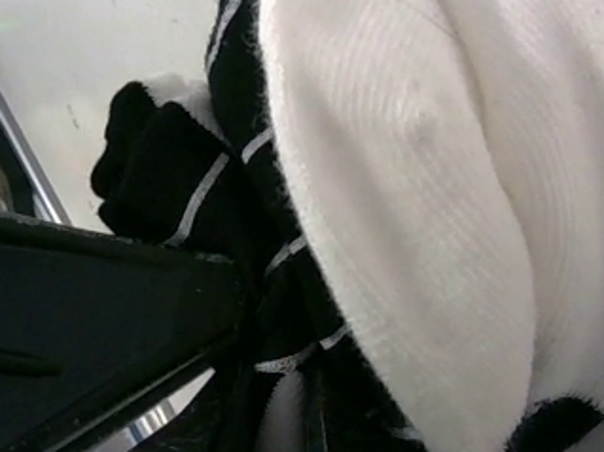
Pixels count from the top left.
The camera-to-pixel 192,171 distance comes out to 13 centimetres.
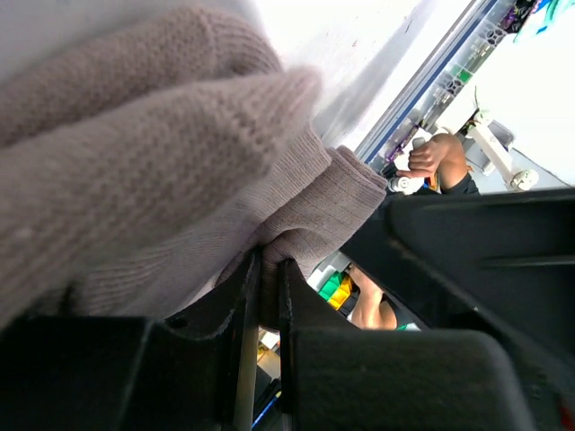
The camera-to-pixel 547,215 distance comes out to 12 centimetres.
